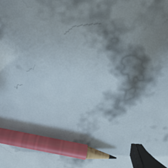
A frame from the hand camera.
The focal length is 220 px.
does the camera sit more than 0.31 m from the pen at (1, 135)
No
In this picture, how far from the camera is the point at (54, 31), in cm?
Approx. 12.3 cm
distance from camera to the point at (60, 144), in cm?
Approx. 14.3 cm
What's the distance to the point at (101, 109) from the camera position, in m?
Approx. 0.141 m
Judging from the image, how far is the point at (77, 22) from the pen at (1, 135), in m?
Approx. 0.085 m
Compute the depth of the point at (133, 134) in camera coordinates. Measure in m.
Approx. 0.148 m
